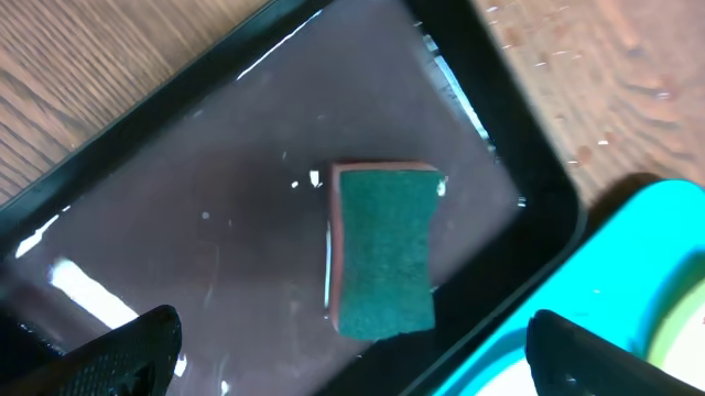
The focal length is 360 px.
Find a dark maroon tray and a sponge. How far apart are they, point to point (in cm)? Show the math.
Dark maroon tray: pixel (220, 220), depth ≈ 19.0 cm
Sponge: pixel (383, 264), depth ≈ 18.6 cm
Offset across the image ≈ 8.9 cm
Depth offset = 19.0 - 18.6 = 0.4 cm
Total distance = √(offset across the image² + depth offset²) = √(8.9² + 0.4²) = 8.9 cm
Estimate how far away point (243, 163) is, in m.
0.187
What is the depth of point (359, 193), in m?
0.177
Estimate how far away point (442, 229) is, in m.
0.221
